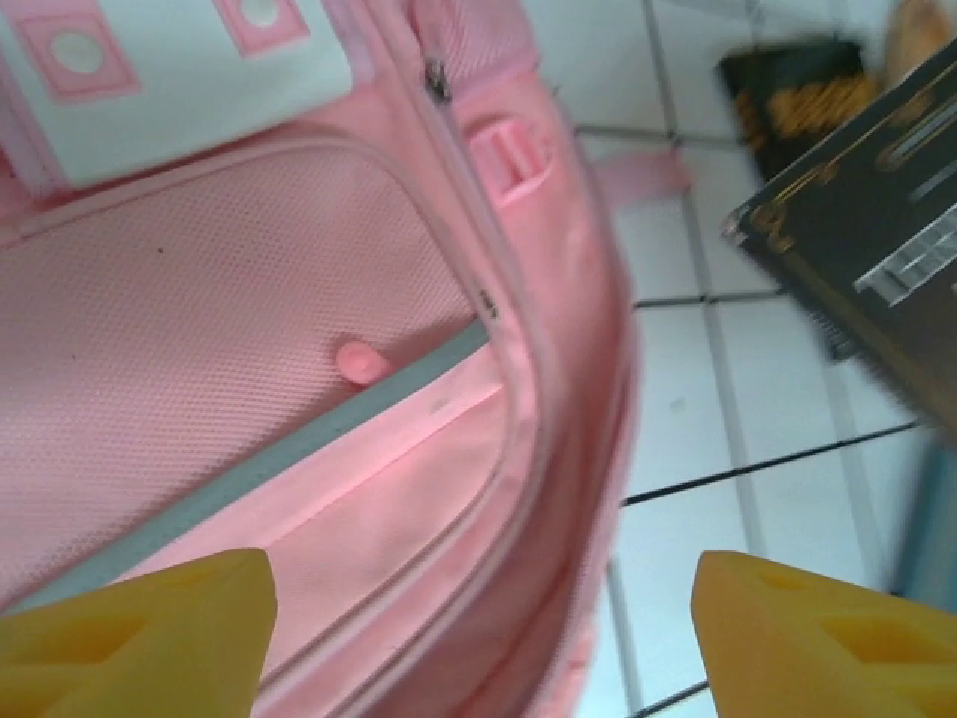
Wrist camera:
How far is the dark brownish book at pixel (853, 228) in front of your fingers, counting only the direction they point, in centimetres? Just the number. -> 12.6
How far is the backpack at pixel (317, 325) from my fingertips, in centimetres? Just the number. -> 12.9
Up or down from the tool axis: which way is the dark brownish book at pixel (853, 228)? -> up
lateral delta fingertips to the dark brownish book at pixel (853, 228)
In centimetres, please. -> right by 12.3
